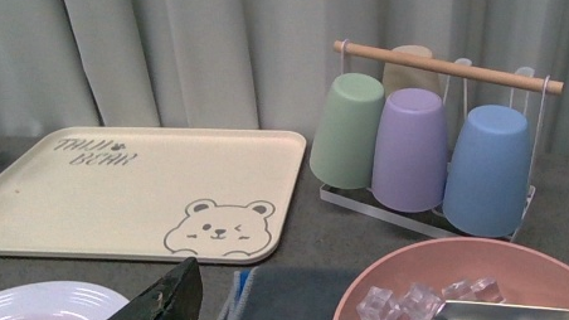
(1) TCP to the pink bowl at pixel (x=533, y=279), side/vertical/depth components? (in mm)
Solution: right 128, down 203 and forward 211
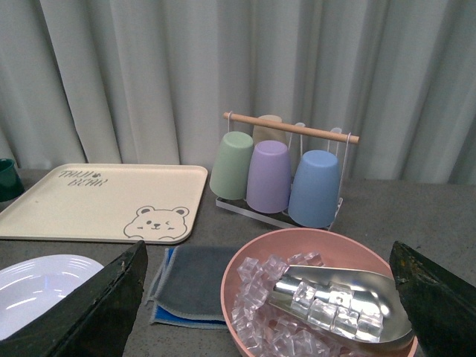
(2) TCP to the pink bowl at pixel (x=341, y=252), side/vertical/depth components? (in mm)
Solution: right 125, down 203 and forward 213
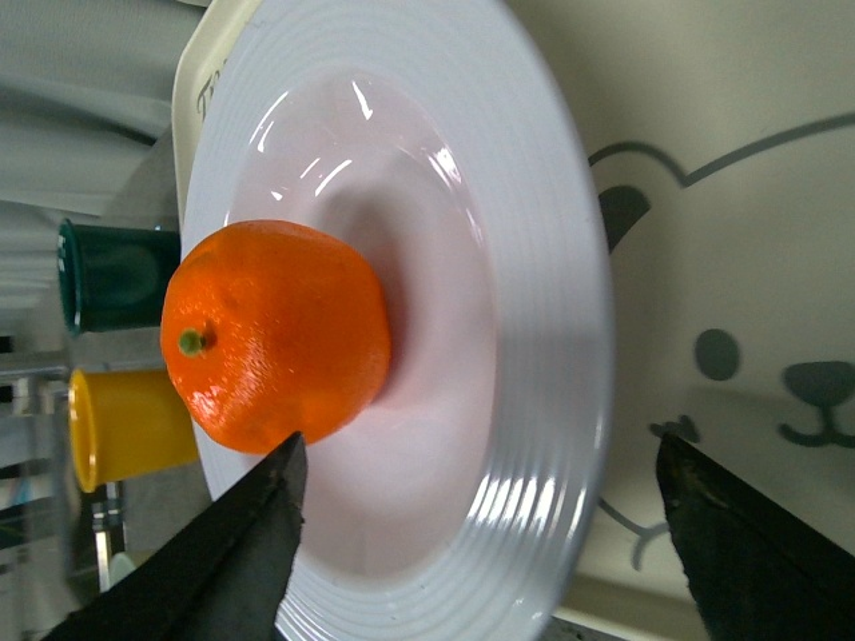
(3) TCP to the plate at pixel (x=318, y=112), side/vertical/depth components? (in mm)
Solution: left 46, up 42 and forward 118
